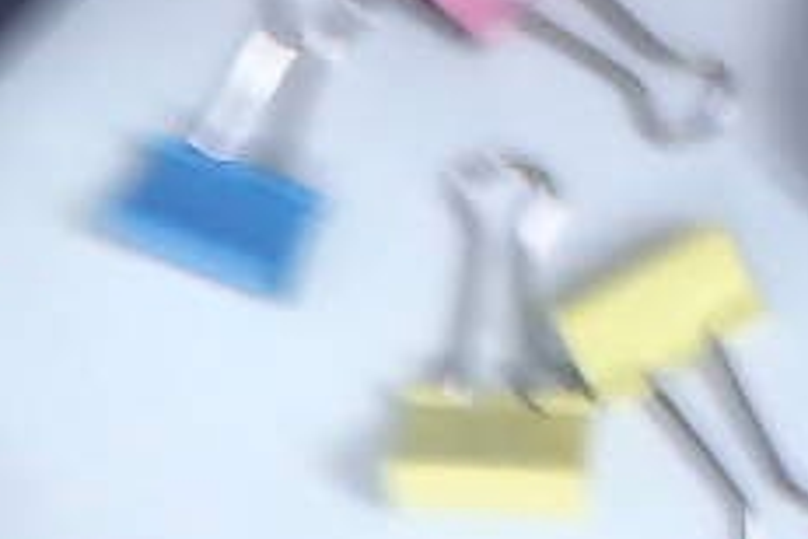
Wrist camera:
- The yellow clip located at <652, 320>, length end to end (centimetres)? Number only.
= 2.6
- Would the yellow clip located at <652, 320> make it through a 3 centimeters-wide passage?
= yes
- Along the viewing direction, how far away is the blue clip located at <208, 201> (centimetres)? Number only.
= 21.7
